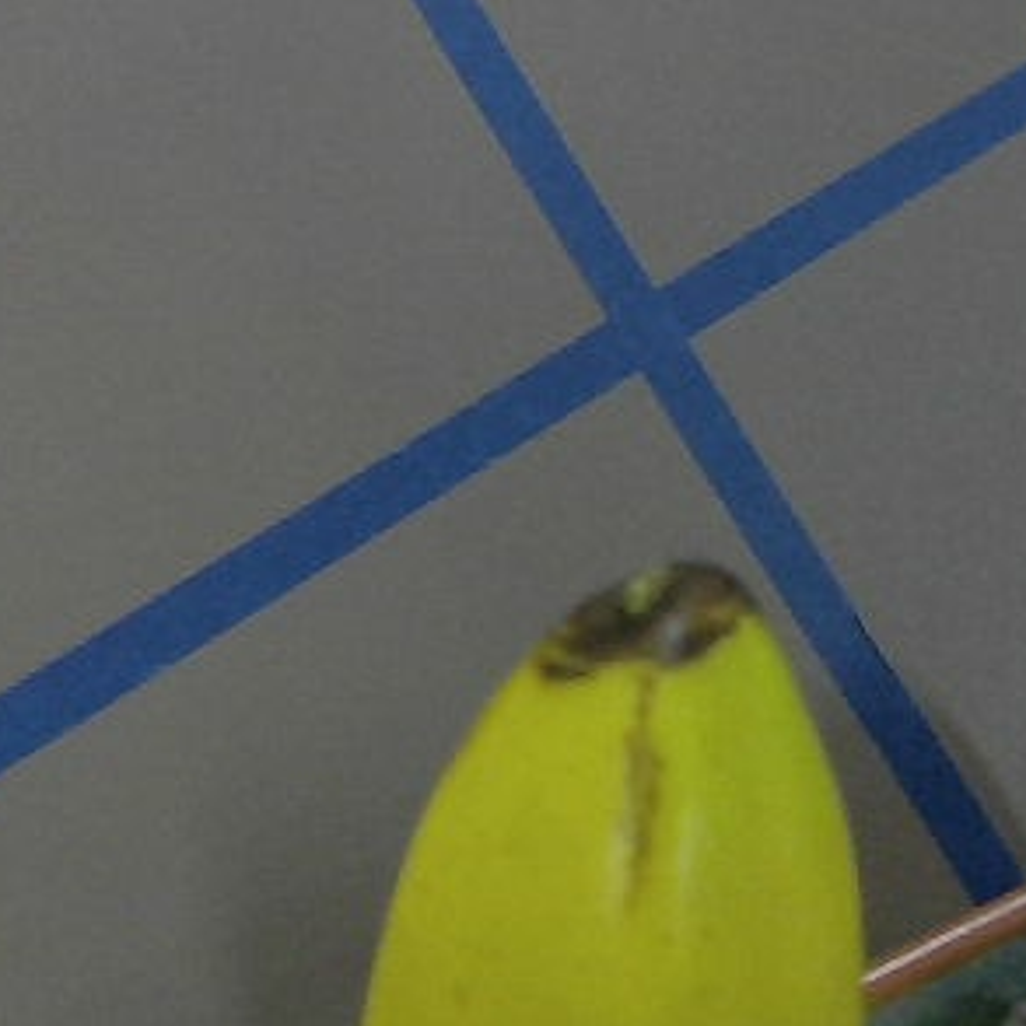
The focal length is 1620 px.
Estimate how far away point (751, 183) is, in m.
0.290
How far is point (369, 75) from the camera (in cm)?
27.9
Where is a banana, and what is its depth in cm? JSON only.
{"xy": [621, 922], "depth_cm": 13.6}
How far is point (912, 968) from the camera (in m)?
0.209
